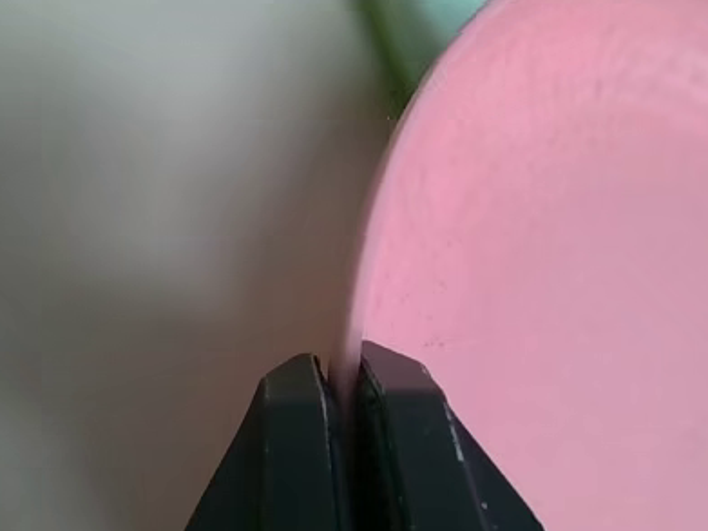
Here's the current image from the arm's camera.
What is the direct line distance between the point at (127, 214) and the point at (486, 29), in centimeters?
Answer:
7.4 cm
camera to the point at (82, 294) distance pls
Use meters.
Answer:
0.123 m
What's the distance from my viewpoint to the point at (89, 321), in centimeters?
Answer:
12.2 cm
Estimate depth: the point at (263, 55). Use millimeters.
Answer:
178 mm
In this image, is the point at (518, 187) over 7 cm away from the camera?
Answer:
yep
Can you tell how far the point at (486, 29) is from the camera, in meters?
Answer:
0.135 m
